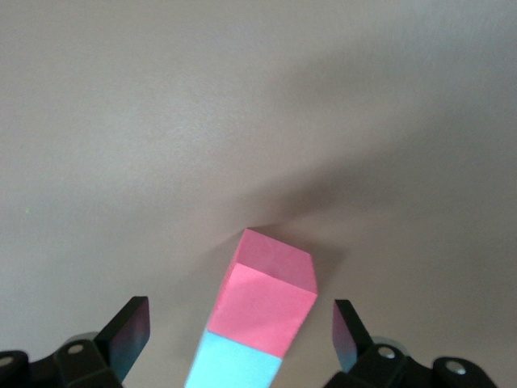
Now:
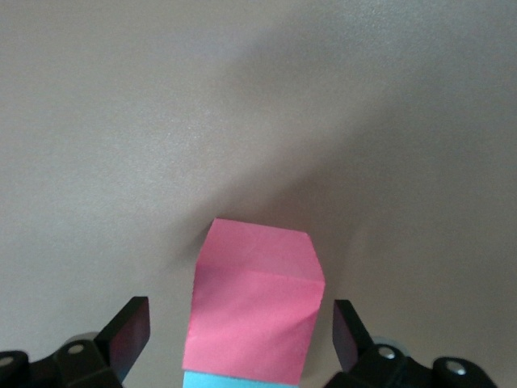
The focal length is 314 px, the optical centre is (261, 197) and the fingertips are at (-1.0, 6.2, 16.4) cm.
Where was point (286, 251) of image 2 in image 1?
[294, 266]
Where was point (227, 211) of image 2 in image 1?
[256, 221]
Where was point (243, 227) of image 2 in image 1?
[266, 240]
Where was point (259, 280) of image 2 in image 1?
[273, 284]
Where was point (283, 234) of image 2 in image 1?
[293, 251]
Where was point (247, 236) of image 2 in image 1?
[268, 248]
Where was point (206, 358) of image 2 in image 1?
[225, 327]
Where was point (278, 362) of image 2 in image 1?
[272, 340]
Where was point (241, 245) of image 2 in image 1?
[264, 254]
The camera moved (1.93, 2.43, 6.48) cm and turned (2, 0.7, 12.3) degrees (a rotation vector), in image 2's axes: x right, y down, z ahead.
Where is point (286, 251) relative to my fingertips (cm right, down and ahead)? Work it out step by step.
Same point in image 1: (294, 266)
Lens distortion: small
With the camera's turn undone = (294, 266) rotated by (-2, -0.7, -12.3) degrees = (306, 269)
Disparity in x = 306 − 286 = 20 px
Pixels from centre = 306 − 261 = 45 px
Depth = (focal length × move right − pixels from centre × move ahead) / disparity = (314 × 1.93 − 45 × 6.48) / 20 = (606.02 − 291.6) / 20 = 314.42 / 20 = 15.7 cm
Right of the camera = (x − centre x) × depth / focal length = (286 − 261) × 15.7 / 314 = 1.2 cm
Down from the camera = (y − centre y) × depth / focal length = (251 − 197) × 15.7 / 314 = 2.7 cm
Offset = (right, down, depth) − fingertips = (1.2, 2.7, 15.7) − (-1.0, 6.2, 16.4) = (2.2, -3.5, -0.7) cm
Between the fingers? no
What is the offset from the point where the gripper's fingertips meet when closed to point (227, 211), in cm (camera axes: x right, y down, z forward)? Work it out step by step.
Same point in image 1: (256, 221)
Lens distortion: small
With the camera's turn undone = (256, 221) rotated by (-2, -0.7, -12.3) degrees = (259, 233)
Disparity in x = 259 − 227 = 32 px
Pixels from centre = 259 − 261 = -2 px
Depth = (focal length × move right − pixels from centre × move ahead) / disparity = (314 × 1.93 − (-2) × 6.48) / 32 = (606.02 − (-12.96)) / 32 = 618.98 / 32 = 19.3 cm
Right of the camera = (x − centre x) × depth / focal length = (227 − 261) × 19.3 / 314 = -2.1 cm
Down from the camera = (y − centre y) × depth / focal length = (211 − 197) × 19.3 / 314 = 0.9 cm
Offset = (right, down, depth) − fingertips = (-2.1, 0.9, 19.3) − (-1.0, 6.2, 16.4) = (-1.1, -5.3, 2.9) cm
Between the fingers? no
